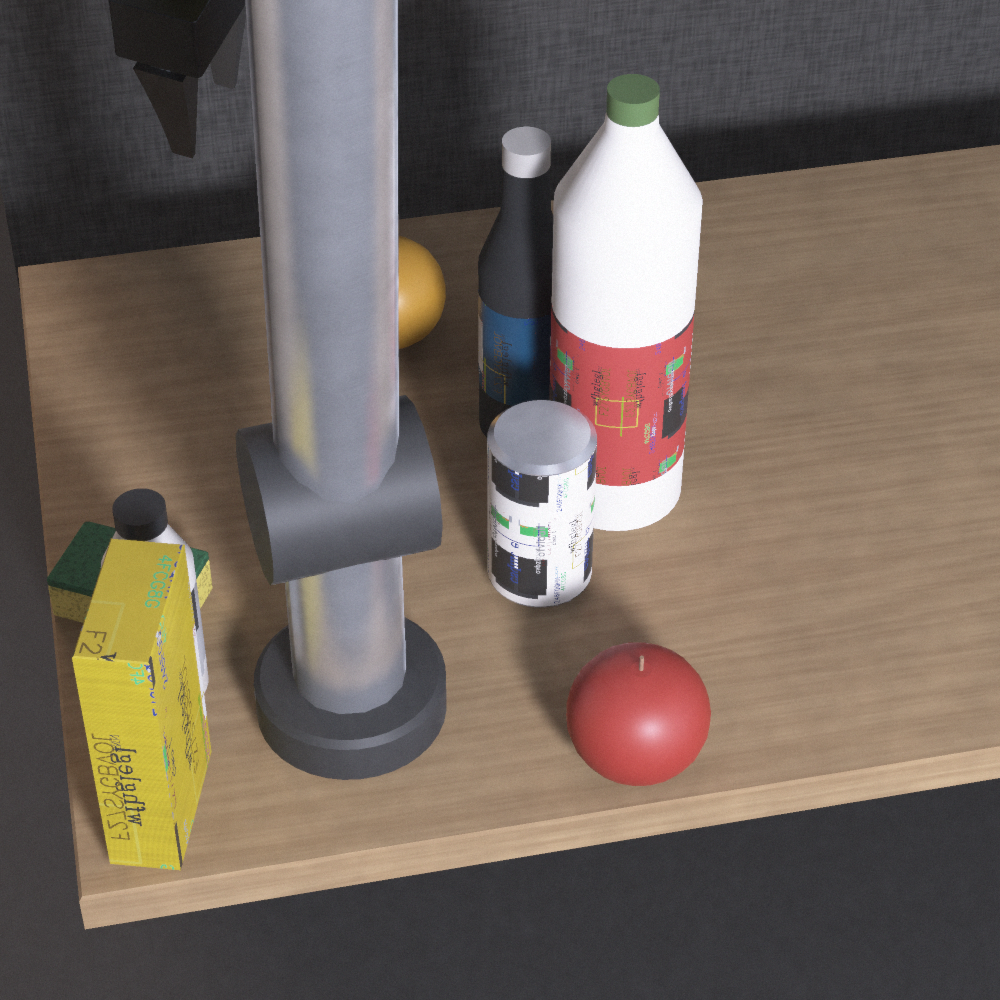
<question>Longest side of the can — how long (m)? Tell me briefly.</question>
<answer>close to 0.13 m</answer>
<question>How wide is the bottle at column 627, row 303, so I know how far to open the claw (m)? Tell me briefly.</question>
<answer>Around 0.09 m across.</answer>
<question>For my lab report, what is the width of the can (m)? Tell me briefly.</question>
<answer>About 0.06 m.</answer>
